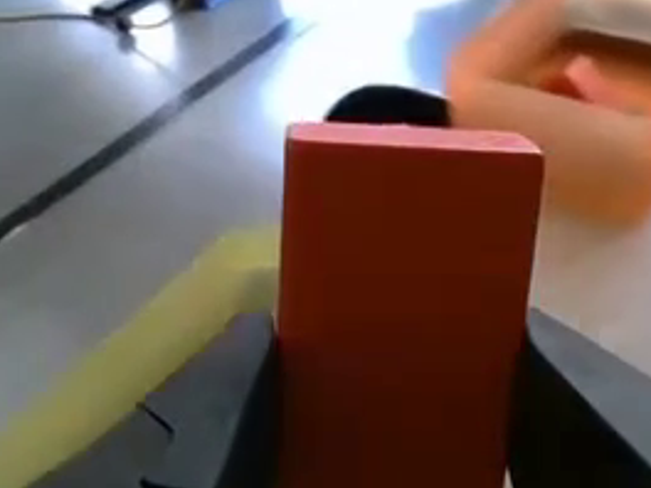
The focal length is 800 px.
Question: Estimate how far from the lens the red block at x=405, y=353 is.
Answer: 94mm

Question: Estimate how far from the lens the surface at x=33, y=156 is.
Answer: 2068mm

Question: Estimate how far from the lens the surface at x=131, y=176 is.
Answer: 1975mm

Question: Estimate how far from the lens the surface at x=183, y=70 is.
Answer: 2378mm

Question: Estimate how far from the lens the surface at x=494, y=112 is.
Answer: 417mm

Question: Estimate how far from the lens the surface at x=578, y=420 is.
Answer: 78mm

